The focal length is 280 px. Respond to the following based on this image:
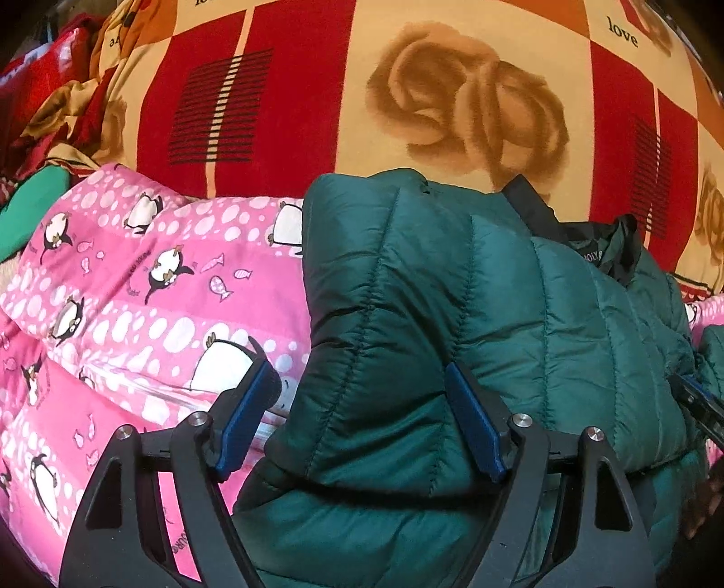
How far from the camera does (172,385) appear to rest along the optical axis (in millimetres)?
123

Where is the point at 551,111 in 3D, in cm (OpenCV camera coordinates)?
(18.6, -17.8, 17.5)

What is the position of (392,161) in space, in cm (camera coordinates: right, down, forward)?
(2.9, -11.7, 22.1)

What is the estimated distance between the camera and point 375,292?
0.111 m

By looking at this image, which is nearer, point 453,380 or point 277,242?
point 453,380

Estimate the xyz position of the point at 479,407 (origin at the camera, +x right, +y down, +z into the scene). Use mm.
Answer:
(39, 36, 79)

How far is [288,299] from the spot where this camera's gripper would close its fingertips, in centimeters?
6.9

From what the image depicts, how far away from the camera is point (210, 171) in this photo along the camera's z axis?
242 millimetres

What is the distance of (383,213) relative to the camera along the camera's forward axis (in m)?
0.139

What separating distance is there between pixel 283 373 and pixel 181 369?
2.36 inches

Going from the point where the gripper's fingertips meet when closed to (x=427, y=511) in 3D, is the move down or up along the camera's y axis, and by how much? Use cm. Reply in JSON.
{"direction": "down", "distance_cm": 4.7}

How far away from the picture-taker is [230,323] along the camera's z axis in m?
0.151

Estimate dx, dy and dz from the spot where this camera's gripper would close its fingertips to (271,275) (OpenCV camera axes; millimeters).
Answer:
(-59, -49, 54)

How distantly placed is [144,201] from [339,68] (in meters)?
0.239

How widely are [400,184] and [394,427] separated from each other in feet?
0.509

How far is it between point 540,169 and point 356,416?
0.261 meters

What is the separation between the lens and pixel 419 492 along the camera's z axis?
0.262ft

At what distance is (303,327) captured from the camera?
15.9cm

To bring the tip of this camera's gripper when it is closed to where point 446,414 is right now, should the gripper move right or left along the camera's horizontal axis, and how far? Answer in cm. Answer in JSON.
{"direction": "right", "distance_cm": 3.3}

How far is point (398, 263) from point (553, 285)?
9.1 cm

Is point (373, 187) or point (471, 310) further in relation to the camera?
point (373, 187)

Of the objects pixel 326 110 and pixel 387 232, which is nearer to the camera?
pixel 387 232

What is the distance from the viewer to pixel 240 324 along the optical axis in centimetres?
15.2

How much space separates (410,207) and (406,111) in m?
0.128

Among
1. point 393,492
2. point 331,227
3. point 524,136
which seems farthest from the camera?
point 524,136

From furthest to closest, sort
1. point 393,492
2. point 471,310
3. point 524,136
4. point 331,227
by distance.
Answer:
point 524,136
point 331,227
point 471,310
point 393,492

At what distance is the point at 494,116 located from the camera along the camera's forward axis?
0.191m
